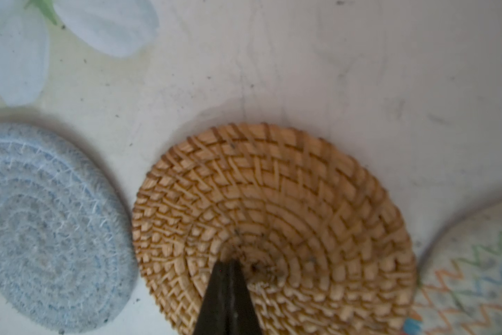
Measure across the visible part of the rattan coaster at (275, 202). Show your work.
Physical size ≈ 10.3 cm
Edges: (132, 230), (406, 230)
Size in the image = 406 - 132 = 274 px
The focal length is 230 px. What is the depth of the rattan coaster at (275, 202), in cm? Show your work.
Distance = focal length * physical size / size in the image = 230 * 10.3 / 274 = 8.6 cm
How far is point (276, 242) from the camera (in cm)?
8.5
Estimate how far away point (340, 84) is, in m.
0.08
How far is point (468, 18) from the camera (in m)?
0.07
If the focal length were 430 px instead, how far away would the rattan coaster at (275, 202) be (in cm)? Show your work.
Distance = focal length * physical size / size in the image = 430 * 10.3 / 274 = 16.2 cm
